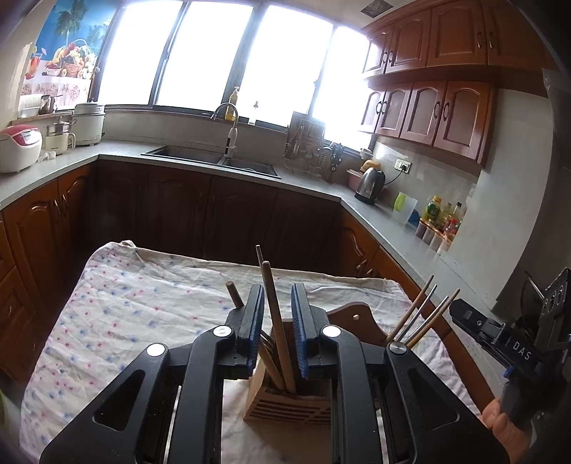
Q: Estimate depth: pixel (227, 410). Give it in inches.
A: 8
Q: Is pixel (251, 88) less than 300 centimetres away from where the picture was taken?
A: yes
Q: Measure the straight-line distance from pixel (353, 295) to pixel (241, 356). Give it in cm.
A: 49
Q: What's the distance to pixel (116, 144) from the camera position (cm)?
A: 118
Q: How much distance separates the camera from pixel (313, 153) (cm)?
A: 144
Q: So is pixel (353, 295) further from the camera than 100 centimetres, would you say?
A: no
